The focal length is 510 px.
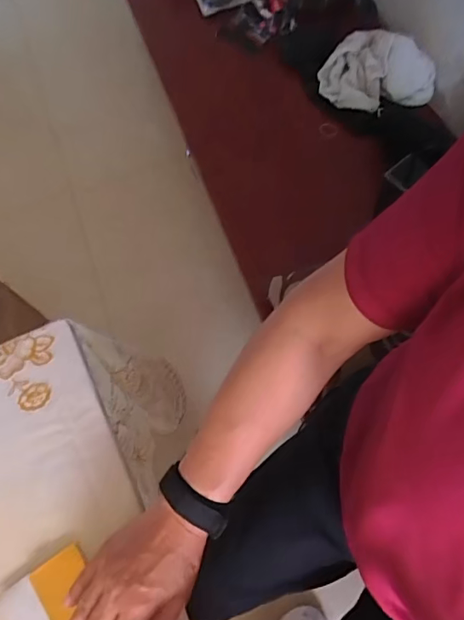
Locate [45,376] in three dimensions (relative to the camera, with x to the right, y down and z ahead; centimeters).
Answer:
(-19.4, 6.9, 53.1)

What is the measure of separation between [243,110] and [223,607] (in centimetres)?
81.0

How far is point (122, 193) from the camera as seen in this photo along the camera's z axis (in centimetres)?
128.8

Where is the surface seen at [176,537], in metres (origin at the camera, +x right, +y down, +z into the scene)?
(-0.046, 0.190, 0.414)

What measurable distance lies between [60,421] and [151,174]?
86.0cm

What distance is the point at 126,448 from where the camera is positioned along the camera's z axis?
63.0 cm

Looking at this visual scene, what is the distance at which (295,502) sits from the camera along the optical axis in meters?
0.506

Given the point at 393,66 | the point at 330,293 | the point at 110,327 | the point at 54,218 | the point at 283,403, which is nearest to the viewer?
the point at 330,293

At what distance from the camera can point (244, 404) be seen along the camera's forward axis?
1.286 feet

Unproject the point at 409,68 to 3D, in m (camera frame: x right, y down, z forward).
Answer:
(0.283, -0.382, 0.813)

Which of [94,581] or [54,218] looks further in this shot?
[54,218]

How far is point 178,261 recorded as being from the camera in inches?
57.07

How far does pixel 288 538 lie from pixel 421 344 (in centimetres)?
32.4

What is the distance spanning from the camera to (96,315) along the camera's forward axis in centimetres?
142.3

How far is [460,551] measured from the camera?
24.0 cm

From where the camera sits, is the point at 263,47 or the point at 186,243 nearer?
the point at 263,47

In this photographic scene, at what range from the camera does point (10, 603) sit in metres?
0.447

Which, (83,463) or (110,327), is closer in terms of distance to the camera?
(83,463)

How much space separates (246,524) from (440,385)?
325 mm

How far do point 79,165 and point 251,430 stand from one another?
1.009m

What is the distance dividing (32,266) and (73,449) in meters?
0.982

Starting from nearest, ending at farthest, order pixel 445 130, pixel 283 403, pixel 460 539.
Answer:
1. pixel 460 539
2. pixel 283 403
3. pixel 445 130

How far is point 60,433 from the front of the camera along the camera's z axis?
509mm
